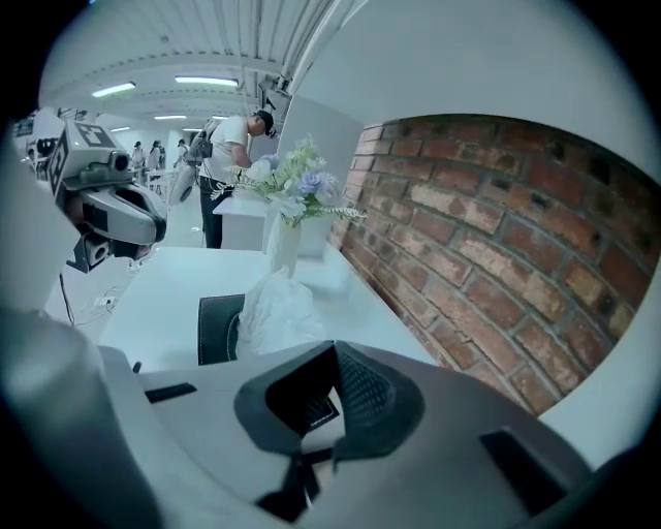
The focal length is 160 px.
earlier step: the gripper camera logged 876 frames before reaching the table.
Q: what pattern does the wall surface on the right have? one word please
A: brick
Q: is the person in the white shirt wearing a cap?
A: yes, they have a dark cap on.
Q: Depth estimate for pixel column 426, row 167, please.
A: 304mm
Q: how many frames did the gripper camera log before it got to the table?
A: 876 frames
Q: If I'm looking through this camera, how far away is pixel column 363, row 332?
A: 348mm
Q: Is distance camera to the spot located at column 219, row 329 smaller than 90mm?
A: No
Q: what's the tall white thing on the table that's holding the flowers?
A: it's a vase.
Q: Next: pixel column 421, row 192 or pixel column 194, row 209, which is closer to the camera?
A: Pixel column 421, row 192
